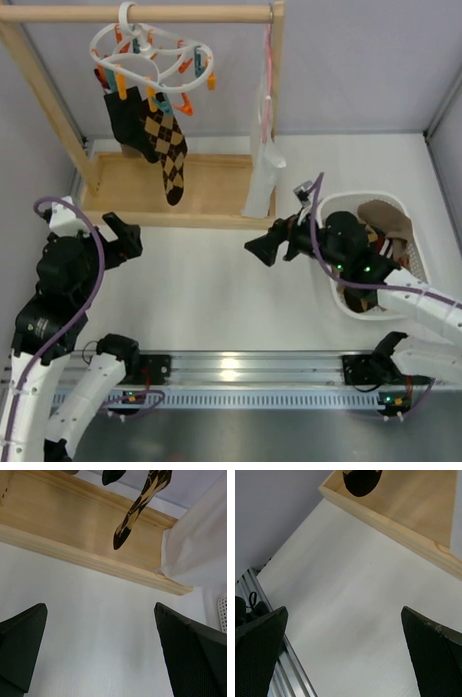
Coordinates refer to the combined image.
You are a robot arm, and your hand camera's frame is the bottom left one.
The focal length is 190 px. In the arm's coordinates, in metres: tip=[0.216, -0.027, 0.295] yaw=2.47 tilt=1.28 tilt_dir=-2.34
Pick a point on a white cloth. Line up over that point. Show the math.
White cloth: at (208, 531)
Going straight down, the gripper lands at: (57, 640)
Offset right in the image ≈ 0.322 m
Offset up in the image ≈ 0.251 m
Image right, in the arm's axes = (cos(yaw), sin(yaw)) = (cos(2.47), sin(2.47)) = (-0.783, 0.622)
Image up, in the arm's axes = (-sin(yaw), cos(yaw)) = (-0.622, -0.783)
Move = offset right × image right + offset up × image up = 0.322 × (-0.783, 0.622) + 0.251 × (-0.622, -0.783) = (-0.408, 0.004) m
Target = tip + move = (0.216, -0.027) + (-0.408, 0.004) = (-0.192, -0.023) m
Distance to move = √((-0.408)² + 0.004²) = 0.408 m
Lined up to begin with (within 0.02 m)? 0.408 ≥ 0.02, so no
